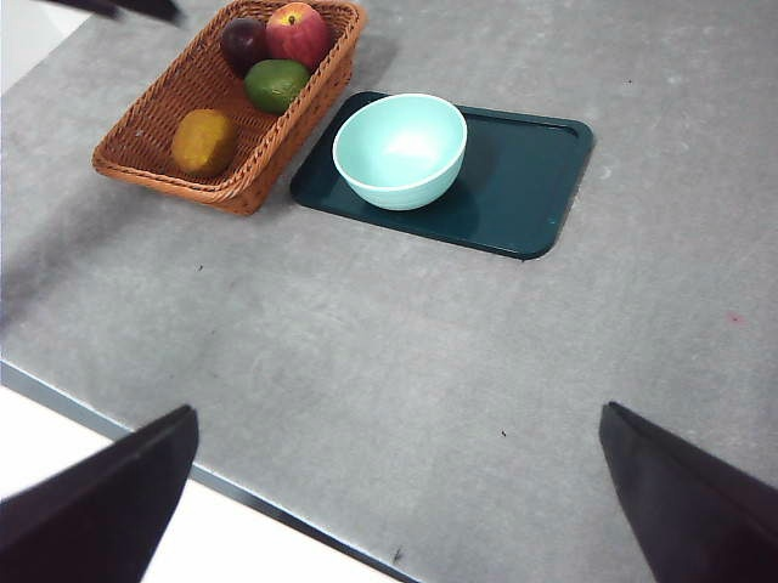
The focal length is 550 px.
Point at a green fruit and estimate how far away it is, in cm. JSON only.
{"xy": [277, 83], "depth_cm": 56.5}
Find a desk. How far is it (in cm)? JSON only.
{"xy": [426, 366], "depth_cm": 42.7}
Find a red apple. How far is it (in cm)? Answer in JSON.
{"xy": [298, 29], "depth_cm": 57.7}
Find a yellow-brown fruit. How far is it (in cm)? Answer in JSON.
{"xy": [203, 142], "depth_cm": 54.4}
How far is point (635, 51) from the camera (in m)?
0.570
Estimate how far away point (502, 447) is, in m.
0.382
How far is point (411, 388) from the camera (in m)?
0.419
